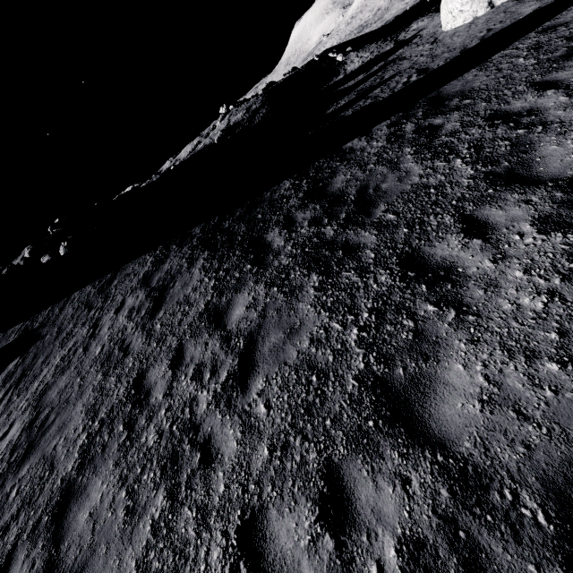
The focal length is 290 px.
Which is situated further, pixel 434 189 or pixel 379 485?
pixel 434 189

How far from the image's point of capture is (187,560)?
3.29 m

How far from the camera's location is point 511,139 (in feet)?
17.0

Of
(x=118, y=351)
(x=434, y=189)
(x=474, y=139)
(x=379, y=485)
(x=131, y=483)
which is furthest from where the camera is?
(x=118, y=351)

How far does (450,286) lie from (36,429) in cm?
936

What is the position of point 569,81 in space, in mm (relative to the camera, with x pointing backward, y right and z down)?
(-5410, 5351, -3880)

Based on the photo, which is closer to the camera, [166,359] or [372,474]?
[372,474]

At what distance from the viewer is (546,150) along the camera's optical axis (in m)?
4.57

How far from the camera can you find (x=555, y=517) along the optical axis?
2135 millimetres

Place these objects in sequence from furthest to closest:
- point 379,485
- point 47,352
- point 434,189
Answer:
point 47,352 > point 434,189 > point 379,485

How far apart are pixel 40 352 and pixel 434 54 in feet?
58.5

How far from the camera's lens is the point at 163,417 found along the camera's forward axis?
16.7 ft

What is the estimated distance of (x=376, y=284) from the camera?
454 centimetres

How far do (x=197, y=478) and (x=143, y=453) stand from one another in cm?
144

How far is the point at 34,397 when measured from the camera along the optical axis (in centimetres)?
796

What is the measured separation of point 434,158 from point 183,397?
6.88 m

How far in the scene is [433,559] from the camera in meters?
2.32

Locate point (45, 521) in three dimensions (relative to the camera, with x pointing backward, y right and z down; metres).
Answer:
(-4.88, -4.11, 4.00)

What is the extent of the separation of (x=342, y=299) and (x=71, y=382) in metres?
7.45

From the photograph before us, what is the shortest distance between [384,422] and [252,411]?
6.13ft

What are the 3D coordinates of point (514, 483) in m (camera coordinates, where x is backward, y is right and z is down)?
(-2.36, 1.87, 1.62)

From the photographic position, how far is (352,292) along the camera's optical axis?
15.4ft

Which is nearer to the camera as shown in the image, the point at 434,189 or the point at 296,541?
the point at 296,541
